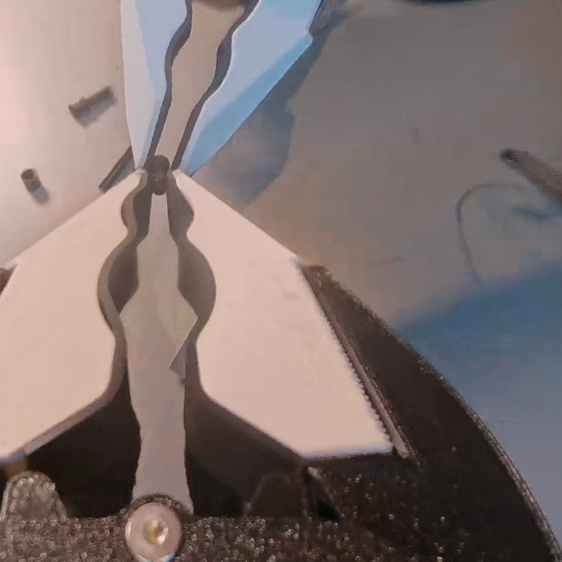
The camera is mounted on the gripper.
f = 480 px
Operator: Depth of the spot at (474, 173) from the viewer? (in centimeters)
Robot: around 24.6 centimeters
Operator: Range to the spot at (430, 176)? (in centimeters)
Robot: around 24.1 centimeters
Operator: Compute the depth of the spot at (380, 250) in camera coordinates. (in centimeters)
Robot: around 22.1 centimeters
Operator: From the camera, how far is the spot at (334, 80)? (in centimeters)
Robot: around 25.4 centimeters
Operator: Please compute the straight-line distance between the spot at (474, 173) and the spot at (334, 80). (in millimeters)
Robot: around 80 millimeters
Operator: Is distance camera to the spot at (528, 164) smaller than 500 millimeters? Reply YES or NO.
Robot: YES
